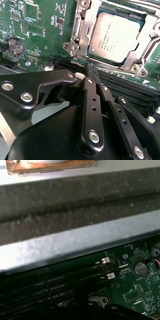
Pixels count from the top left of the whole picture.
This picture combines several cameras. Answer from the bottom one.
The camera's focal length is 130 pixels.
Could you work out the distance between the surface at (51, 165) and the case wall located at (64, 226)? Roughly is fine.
Approximately 9in.
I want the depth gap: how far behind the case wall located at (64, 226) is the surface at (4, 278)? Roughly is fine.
5in more distance.
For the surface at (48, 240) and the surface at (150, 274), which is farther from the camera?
The surface at (150, 274) is farther.
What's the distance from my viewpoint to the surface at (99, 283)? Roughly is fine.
The camera is 7in from the surface at (99, 283).
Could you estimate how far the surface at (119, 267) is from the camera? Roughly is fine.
It's roughly 8in from the lens.
